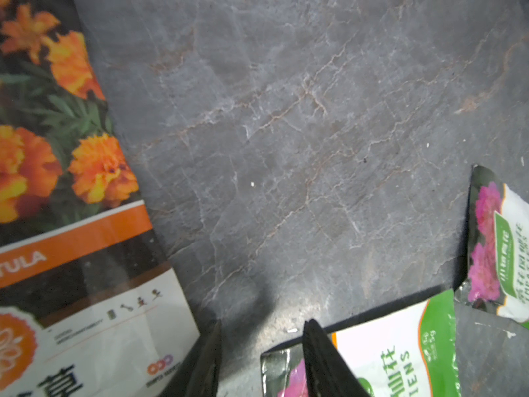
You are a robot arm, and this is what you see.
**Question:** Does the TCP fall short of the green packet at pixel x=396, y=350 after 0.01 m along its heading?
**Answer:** yes

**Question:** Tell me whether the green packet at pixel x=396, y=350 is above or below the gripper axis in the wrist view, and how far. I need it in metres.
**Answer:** 0.053 m down

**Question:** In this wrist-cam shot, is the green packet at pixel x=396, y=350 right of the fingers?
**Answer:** yes

